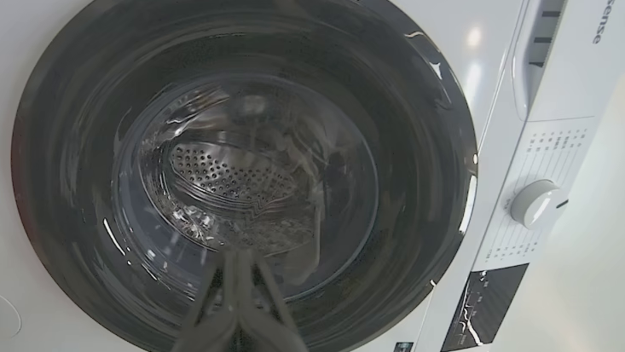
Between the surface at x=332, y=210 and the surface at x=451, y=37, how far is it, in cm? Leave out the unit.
22.4

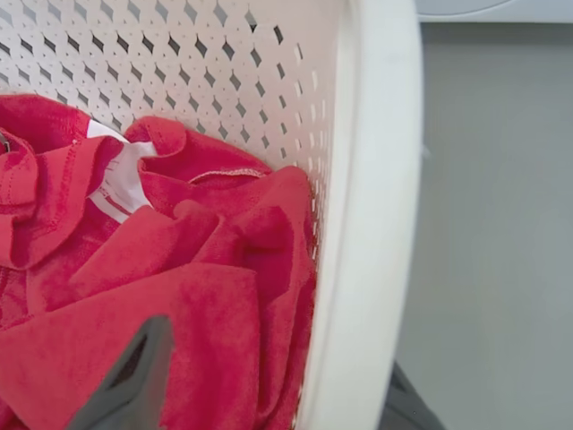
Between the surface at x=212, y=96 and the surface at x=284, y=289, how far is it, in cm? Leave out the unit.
10.6

